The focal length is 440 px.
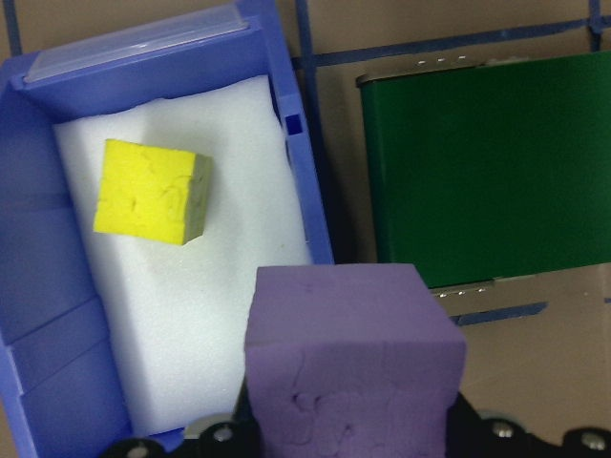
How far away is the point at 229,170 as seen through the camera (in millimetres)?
348

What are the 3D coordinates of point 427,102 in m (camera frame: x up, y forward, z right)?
(0.088, 0.306, 0.082)

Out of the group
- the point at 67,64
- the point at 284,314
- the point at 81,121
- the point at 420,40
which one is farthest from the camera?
the point at 420,40

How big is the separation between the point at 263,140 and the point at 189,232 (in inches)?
3.75

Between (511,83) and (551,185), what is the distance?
0.254 ft

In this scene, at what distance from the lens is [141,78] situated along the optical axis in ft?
1.062

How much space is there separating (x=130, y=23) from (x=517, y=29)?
12.80 inches

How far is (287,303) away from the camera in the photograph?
137 millimetres

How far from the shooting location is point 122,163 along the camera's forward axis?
0.285 metres

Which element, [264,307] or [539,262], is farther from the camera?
[539,262]

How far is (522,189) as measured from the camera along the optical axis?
314 mm

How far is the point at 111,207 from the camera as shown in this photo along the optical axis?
28.7 cm

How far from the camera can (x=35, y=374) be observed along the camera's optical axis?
26.5cm

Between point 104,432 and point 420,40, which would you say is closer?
point 104,432

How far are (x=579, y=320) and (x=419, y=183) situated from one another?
21.5 centimetres

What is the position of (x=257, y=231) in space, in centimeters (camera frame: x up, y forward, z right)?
(-0.2, 35.2, -4.1)

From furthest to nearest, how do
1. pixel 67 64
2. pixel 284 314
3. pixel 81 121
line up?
pixel 81 121 → pixel 67 64 → pixel 284 314

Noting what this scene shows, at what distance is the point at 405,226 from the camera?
1.033 feet

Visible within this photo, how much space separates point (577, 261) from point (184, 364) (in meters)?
0.309

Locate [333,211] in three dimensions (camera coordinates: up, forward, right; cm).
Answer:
(1.6, 38.3, 2.1)

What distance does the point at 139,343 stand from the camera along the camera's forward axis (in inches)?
14.01

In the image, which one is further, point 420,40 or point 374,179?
point 420,40

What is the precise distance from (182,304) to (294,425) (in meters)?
0.251
